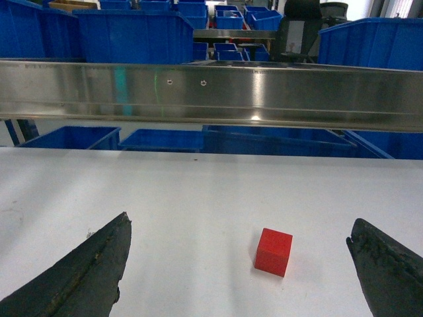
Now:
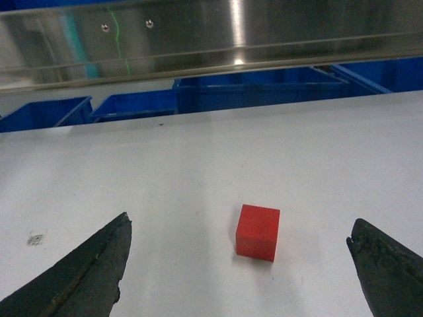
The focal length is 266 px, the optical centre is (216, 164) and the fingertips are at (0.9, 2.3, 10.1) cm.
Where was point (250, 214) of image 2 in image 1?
[268, 235]
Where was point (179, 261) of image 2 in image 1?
[207, 267]
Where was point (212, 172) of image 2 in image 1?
[237, 203]
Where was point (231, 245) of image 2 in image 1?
[250, 260]
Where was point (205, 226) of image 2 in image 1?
[229, 243]
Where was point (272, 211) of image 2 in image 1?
[286, 235]
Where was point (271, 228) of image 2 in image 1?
[285, 248]
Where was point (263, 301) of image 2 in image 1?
[274, 305]
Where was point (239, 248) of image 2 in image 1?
[257, 262]
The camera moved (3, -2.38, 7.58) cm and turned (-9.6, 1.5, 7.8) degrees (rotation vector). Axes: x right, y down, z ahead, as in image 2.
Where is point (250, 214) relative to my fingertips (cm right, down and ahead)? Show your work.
Same point in image 1: (268, 235)
Lens distortion: small
Corrected for the turn = (268, 235) rotated by (9.6, -1.5, -7.8) degrees = (265, 182)
Disparity in y = 182 - 214 = -32 px
Pixels from centre = 182 - 164 = 18 px
Depth = (focal length · move down - pixels from centre · move ahead) / disparity = (266 · (-2.38) - 18 · 7.58) / (-32) = (-633.08 - 136.44) / (-32) = -769.52 / (-32) = 24.0 cm
Right of the camera = (x - centre x) · depth / focal length = (250 - 216) · 24.0 / 266 = 3.1 cm
Down from the camera = (y - centre y) · depth / focal length = (214 - 164) · 24.0 / 266 = 4.5 cm
Offset = (right, down, depth) - fingertips = (3.1, 4.5, 24.0) - (0.9, 2.3, 10.1) = (2.2, 2.2, 13.9) cm
Between the fingers? no
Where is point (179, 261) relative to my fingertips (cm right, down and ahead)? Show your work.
Same point in image 1: (207, 267)
Lens distortion: small
Corrected for the turn = (207, 267) rotated by (9.6, -1.5, -7.8) degrees = (211, 219)
Disparity in y = 219 - 261 = -42 px
Pixels from centre = 219 - 164 = 55 px
Depth = (focal length · move down - pixels from centre · move ahead) / disparity = (266 · (-2.38) - 55 · 7.58) / (-42) = (-633.08 - 416.9) / (-42) = -1049.98 / (-42) = 25.0 cm
Right of the camera = (x - centre x) · depth / focal length = (179 - 216) · 25.0 / 266 = -3.5 cm
Down from the camera = (y - centre y) · depth / focal length = (261 - 164) · 25.0 / 266 = 9.1 cm
Offset = (right, down, depth) - fingertips = (-3.5, 9.1, 25.0) - (0.9, 2.3, 10.1) = (-4.4, 6.8, 14.9) cm
Between the fingers? no
